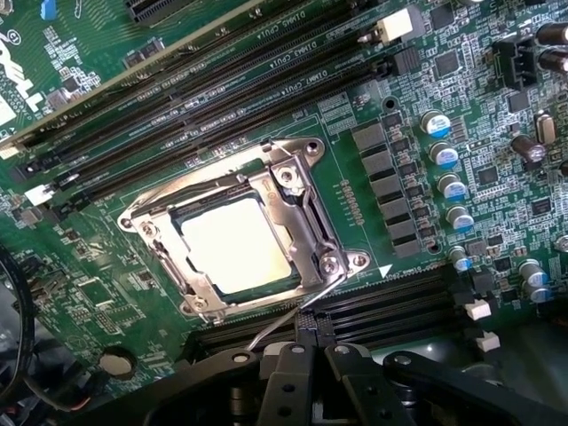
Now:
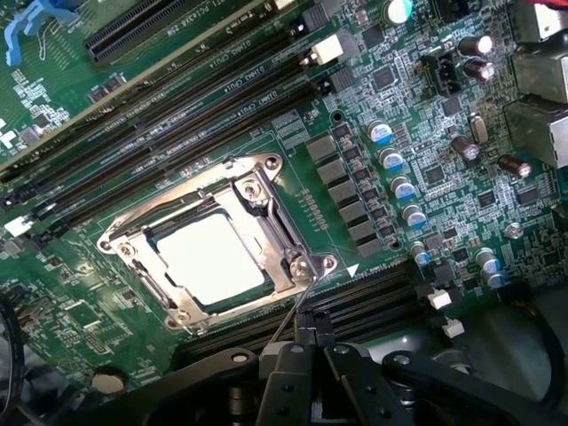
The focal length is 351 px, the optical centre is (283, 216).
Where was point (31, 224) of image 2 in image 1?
[52, 193]
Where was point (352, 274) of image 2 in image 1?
[384, 275]
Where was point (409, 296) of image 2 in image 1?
[443, 304]
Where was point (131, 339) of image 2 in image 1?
[144, 322]
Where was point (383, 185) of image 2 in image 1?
[430, 183]
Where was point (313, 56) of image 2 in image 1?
[377, 32]
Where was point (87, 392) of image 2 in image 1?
[94, 371]
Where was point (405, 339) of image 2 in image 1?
[430, 347]
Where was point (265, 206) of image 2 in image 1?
[301, 194]
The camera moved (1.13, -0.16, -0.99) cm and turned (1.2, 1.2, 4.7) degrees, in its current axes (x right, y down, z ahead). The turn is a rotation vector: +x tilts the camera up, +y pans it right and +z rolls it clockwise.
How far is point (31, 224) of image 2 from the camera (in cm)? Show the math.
Same point in image 1: (52, 193)
Lens distortion: small
Without the rotation = (52, 193) rotated by (-1.2, -1.2, -4.7) degrees = (41, 220)
Disparity in x = 41 - 31 = 10 px
Pixels from centre = 41 - 283 = -242 px
Depth = (focal length × move right - pixels from centre × move ahead) / disparity = (351 × 1.13 - (-242) × (-0.99)) / 10 = (396.63 - 239.58) / 10 = 157.05 / 10 = 15.7 cm
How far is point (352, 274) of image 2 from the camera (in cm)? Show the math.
Same point in image 1: (384, 275)
Lens distortion: small
Without the rotation = (384, 275) rotated by (-1.2, -1.2, -4.7) degrees = (381, 274)
Disparity in x = 381 - 352 = 29 px
Pixels from centre = 381 - 283 = 98 px
Depth = (focal length × move right - pixels from centre × move ahead) / disparity = (351 × 1.13 - 98 × (-0.99)) / 29 = (396.63 - (-97.02)) / 29 = 493.65 / 29 = 17.0 cm
